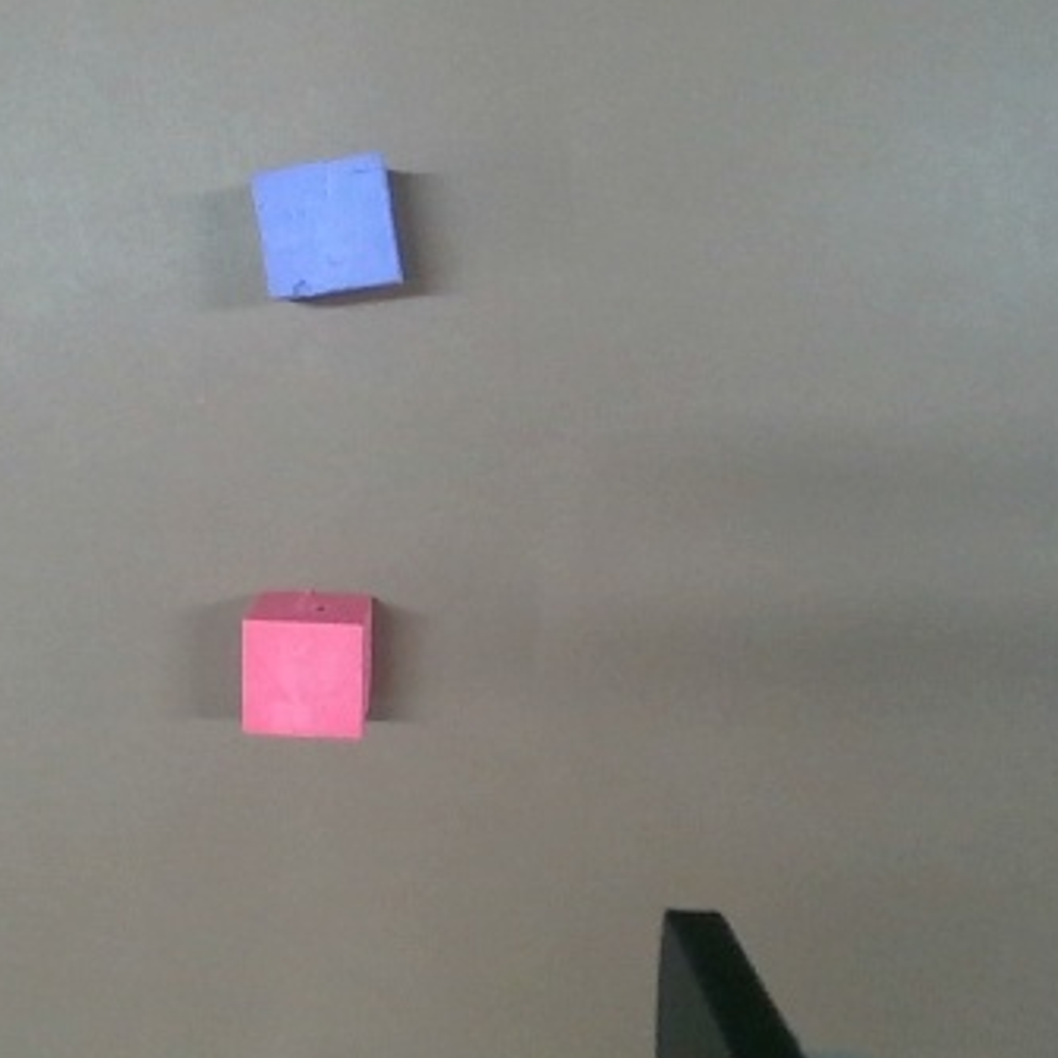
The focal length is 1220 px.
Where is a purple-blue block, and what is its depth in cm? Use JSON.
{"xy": [322, 212], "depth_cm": 56.5}
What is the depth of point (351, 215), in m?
0.564
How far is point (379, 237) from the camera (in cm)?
56.5
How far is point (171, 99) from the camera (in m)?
0.618
